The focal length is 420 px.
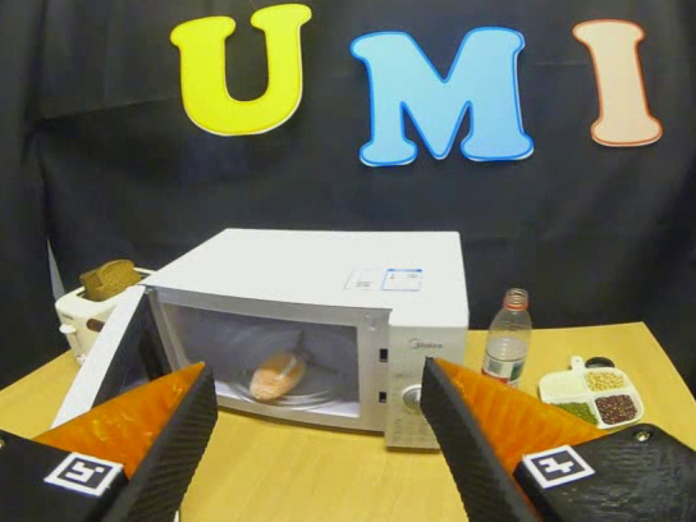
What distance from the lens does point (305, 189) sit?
81.7 centimetres

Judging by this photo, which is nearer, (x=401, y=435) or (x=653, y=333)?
(x=401, y=435)

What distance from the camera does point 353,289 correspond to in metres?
0.46

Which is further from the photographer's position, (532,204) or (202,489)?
(532,204)

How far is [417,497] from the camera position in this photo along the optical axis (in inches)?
15.95

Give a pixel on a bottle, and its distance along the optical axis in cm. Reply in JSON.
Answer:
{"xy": [506, 342], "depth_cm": 49.7}

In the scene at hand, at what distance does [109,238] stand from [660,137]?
128.1 centimetres

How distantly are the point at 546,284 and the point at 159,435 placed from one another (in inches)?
32.02

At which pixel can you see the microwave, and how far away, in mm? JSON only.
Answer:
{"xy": [325, 310], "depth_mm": 426}

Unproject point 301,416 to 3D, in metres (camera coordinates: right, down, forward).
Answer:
(-0.057, 0.238, 0.512)

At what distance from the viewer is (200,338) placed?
52.1 centimetres

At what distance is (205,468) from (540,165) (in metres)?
0.78

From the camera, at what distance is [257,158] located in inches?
31.98

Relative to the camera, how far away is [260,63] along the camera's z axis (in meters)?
0.74

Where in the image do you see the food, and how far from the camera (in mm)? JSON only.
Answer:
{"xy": [274, 374], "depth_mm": 542}

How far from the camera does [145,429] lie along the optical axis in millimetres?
99

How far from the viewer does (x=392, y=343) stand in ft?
1.31

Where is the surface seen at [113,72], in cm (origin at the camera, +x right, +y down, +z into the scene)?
(-55.8, -49.1, 75.8)

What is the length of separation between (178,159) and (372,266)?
1.887ft
